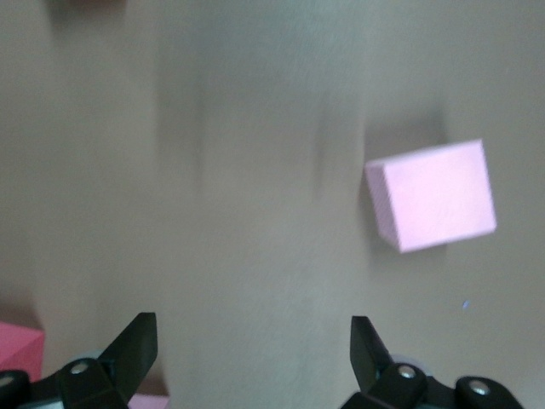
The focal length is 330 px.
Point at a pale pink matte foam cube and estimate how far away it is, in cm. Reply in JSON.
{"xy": [430, 193], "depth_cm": 21.3}
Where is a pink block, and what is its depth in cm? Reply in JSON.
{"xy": [21, 342], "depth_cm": 28.2}
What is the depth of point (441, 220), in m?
0.214
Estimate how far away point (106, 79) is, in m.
0.269
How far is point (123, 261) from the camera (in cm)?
28.9
